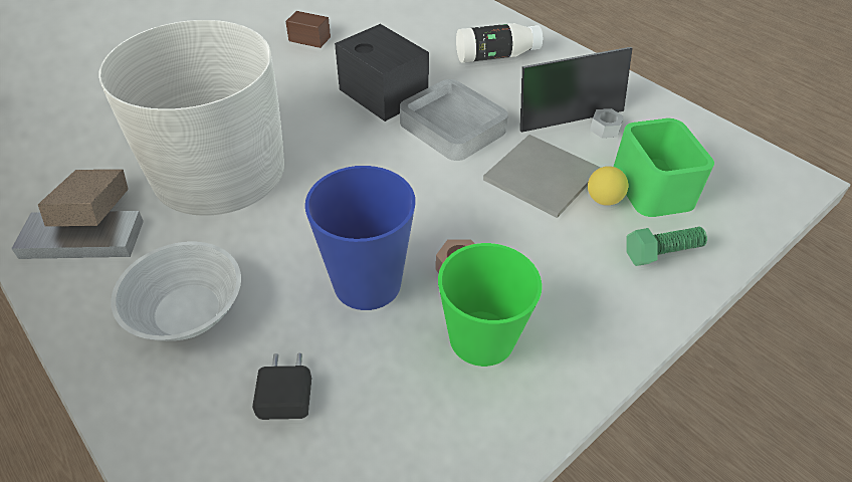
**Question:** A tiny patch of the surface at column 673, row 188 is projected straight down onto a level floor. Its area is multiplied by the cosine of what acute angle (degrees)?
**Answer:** 90 deg

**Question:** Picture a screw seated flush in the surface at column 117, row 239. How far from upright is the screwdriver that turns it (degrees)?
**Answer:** 0 deg

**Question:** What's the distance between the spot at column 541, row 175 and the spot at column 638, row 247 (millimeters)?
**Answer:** 140mm

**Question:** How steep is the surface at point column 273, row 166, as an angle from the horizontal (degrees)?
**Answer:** 85 deg

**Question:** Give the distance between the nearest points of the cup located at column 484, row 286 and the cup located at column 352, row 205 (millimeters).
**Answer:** 37mm

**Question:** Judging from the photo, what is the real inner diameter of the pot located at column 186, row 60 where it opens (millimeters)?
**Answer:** 150mm

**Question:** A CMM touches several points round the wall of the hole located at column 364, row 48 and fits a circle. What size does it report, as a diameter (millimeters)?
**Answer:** 22mm

